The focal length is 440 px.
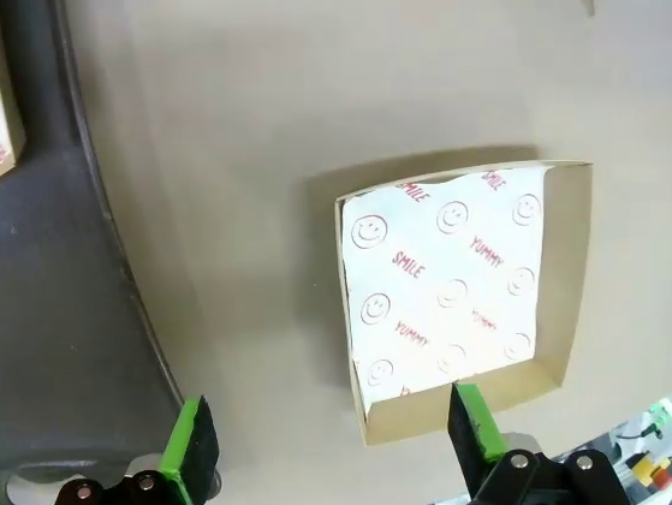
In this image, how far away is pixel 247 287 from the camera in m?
0.209

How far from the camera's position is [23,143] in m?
0.148

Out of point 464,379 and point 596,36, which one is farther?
point 464,379

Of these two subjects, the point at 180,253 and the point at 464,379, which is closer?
the point at 180,253

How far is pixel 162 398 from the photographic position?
22.1 cm

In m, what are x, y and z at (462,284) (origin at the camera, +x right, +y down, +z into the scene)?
(0.069, 0.017, 0.231)

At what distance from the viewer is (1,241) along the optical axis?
0.171 metres

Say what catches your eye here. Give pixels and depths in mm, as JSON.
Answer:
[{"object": "empty box", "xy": [462, 289], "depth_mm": 232}]

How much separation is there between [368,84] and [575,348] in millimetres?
227

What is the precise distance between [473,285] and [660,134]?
0.168 metres

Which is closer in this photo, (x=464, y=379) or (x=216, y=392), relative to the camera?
(x=216, y=392)

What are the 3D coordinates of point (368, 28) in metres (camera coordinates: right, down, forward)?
(0.015, -0.099, 0.174)

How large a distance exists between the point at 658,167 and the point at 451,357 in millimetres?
189

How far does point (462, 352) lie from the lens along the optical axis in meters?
0.249

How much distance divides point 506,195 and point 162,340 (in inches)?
7.68

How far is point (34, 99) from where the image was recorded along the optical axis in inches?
5.97

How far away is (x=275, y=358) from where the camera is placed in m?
0.227

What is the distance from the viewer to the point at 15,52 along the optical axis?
0.463 feet
